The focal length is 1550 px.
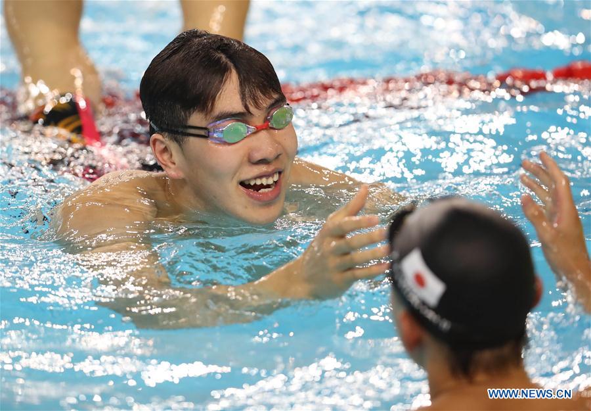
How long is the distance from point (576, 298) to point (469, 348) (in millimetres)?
1488

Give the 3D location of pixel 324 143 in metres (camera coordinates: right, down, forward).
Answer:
(0.16, -0.34, 8.65)

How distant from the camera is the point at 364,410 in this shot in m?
4.19

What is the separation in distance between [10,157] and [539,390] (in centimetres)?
492

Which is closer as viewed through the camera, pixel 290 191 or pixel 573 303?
pixel 573 303

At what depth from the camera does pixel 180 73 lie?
5.40 meters

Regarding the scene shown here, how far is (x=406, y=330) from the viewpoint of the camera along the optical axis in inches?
123

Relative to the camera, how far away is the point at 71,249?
5.38m

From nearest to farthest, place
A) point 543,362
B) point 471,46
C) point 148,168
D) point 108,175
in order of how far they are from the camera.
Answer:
1. point 543,362
2. point 108,175
3. point 148,168
4. point 471,46

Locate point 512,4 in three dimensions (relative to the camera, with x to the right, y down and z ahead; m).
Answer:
(1.99, -1.84, 14.21)

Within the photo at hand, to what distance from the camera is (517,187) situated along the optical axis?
6969 mm

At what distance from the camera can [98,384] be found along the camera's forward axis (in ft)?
14.6

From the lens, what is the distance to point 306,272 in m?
4.16

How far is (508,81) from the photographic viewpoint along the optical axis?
34.1 ft

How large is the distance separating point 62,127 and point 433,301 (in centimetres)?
590

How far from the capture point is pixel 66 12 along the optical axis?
940 cm

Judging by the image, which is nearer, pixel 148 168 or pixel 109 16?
pixel 148 168

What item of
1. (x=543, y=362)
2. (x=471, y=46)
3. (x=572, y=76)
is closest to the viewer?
(x=543, y=362)

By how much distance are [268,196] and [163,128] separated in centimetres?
47

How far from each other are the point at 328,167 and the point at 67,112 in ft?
5.33

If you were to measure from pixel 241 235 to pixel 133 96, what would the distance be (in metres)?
5.80

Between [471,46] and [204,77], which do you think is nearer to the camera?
[204,77]

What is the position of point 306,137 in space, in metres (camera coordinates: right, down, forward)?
(0.07, -0.39, 8.84)
